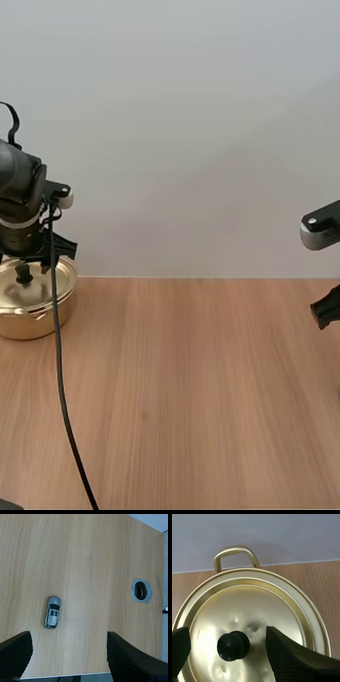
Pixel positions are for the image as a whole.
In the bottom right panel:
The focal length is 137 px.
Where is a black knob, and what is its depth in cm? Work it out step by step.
Location: (232, 645)
Edge pixels: (230, 632), (236, 659)
Span in pixels = sqrt((236 - 230)^2 + (659 - 632)^2) = 28 px
Real span ≈ 2.3 cm
Distance = focal length * real span / span in pixels = 137 * 2.3 / 28 = 11.3 cm
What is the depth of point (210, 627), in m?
0.16
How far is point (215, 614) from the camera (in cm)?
16.1
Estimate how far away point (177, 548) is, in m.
0.19
